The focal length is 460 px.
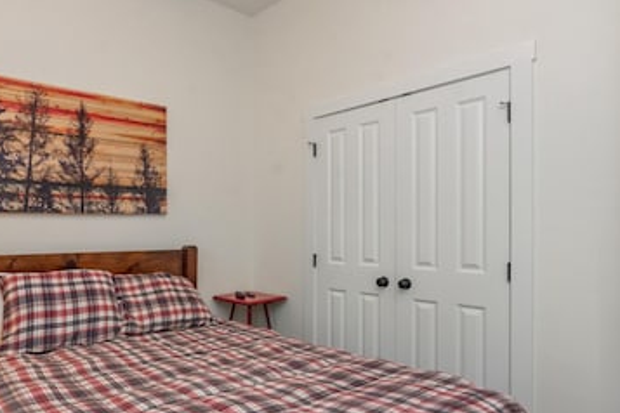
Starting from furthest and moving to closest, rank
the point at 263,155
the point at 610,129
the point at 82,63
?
the point at 263,155
the point at 82,63
the point at 610,129

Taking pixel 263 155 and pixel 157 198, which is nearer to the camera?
pixel 157 198

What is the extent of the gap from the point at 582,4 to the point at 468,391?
176 cm

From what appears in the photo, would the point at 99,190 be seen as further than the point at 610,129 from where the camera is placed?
Yes

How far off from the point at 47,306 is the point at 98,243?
0.71m

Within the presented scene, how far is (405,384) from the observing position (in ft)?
5.50

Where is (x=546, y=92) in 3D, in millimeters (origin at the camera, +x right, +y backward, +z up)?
(1038, -2389, 510)

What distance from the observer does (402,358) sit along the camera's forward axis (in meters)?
2.77

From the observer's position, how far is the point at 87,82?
266 cm

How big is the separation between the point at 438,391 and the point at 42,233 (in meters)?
2.14

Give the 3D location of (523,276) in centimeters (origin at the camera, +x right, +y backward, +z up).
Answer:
(97, -239, -34)

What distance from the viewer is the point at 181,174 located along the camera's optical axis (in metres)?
3.16

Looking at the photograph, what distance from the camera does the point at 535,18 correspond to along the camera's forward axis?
2.44 meters

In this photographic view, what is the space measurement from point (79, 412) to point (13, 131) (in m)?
1.73

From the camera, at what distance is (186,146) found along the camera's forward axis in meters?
3.21

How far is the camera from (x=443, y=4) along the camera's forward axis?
2724mm

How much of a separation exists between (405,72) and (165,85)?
1533mm

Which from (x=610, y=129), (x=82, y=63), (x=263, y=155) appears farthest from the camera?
(x=263, y=155)

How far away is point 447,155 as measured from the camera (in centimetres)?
265

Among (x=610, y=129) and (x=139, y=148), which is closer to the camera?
(x=610, y=129)

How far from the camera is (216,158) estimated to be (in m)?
3.41

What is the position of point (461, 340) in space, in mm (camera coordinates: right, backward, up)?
(752, -2565, -706)

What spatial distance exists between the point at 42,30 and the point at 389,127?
209 cm
